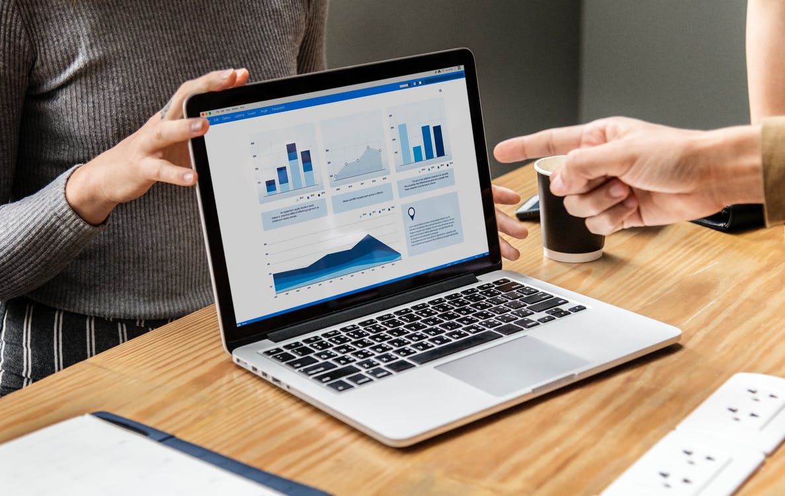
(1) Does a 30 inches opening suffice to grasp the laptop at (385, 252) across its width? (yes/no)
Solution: Yes.
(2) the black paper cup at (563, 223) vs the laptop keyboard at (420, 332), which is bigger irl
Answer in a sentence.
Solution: In reality, between the black paper cup at (563, 223) and the laptop keyboard at (420, 332), the bigger object is the laptop keyboard.
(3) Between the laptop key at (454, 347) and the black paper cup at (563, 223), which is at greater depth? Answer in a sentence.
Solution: Comparing the black paper cup at (563, 223) and the laptop key at (454, 347), the more distant object is the black paper cup.
